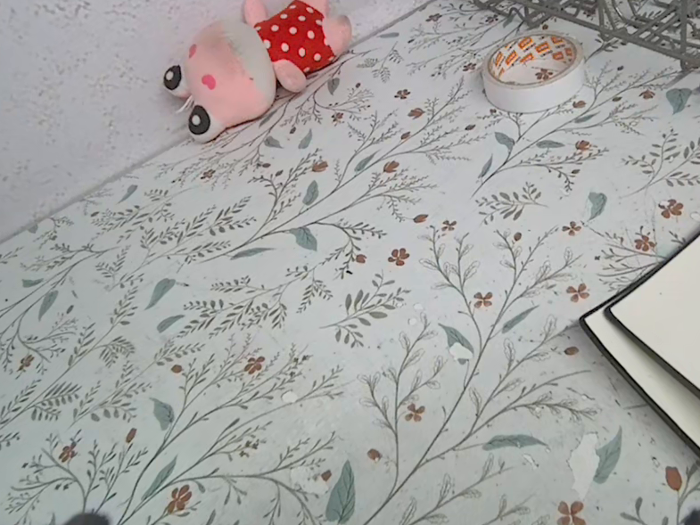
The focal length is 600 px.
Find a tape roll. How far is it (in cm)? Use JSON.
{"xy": [536, 72], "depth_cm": 54.8}
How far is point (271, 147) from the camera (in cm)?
61.8
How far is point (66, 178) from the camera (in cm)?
67.9
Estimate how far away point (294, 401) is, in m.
0.396
